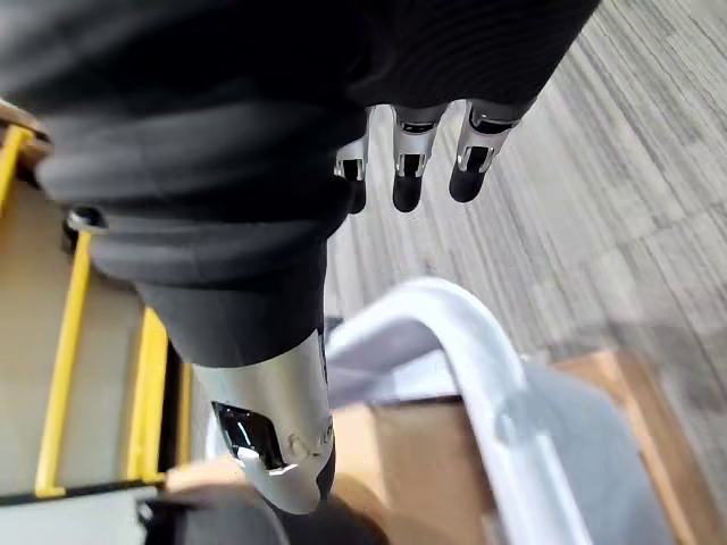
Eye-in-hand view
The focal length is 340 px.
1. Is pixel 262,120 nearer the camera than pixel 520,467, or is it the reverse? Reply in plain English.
Pixel 262,120.
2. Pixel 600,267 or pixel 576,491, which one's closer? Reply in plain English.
pixel 576,491
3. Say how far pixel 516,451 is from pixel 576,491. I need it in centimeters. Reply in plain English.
About 8.3 cm.
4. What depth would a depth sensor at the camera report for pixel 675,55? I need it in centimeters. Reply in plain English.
Looks like 53.5 cm.
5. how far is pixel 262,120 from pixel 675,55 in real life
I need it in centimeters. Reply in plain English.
About 79.1 cm.
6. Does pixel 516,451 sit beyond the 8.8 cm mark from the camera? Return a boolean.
True
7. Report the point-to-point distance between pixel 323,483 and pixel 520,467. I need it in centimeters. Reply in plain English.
10.8 cm
